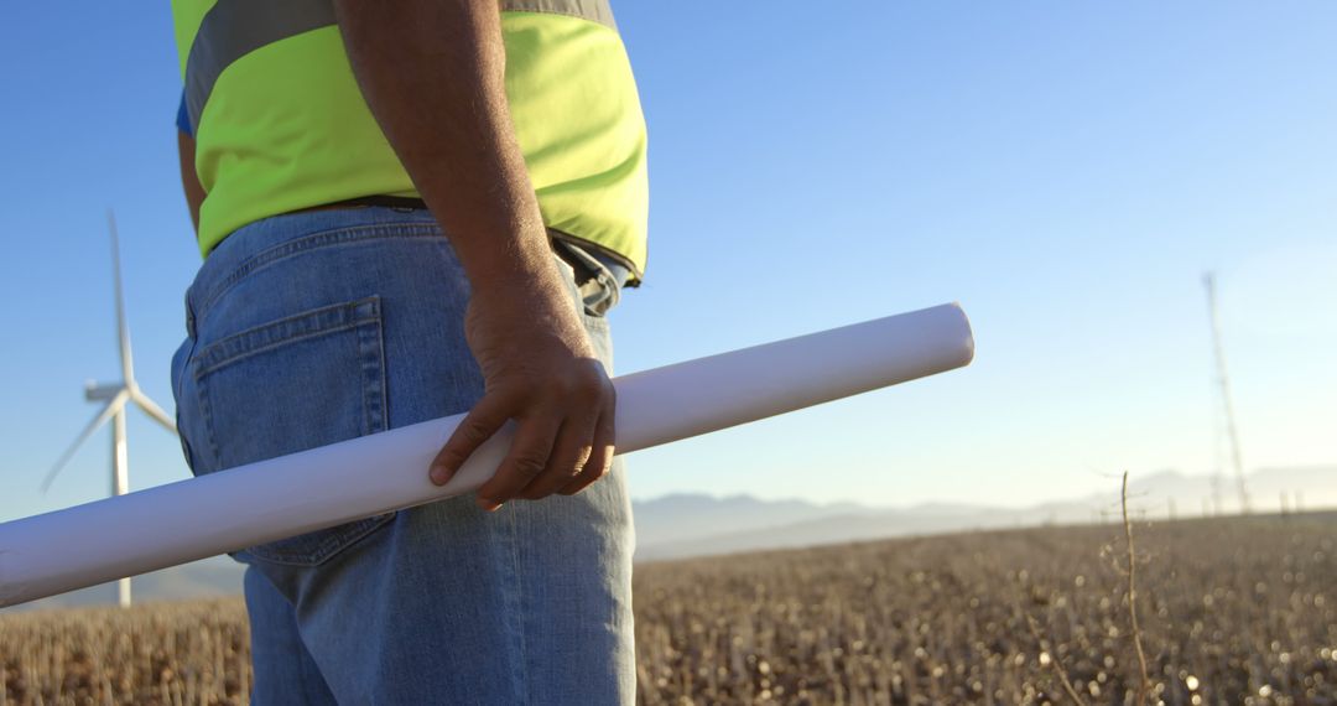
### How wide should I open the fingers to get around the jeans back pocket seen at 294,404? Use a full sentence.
The jeans back pocket seen at 294,404 has a width of 16.0cm.

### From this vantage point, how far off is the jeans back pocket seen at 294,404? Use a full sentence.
The distance between the camera and the jeans back pocket seen at 294,404 comes out to 95.5cm.

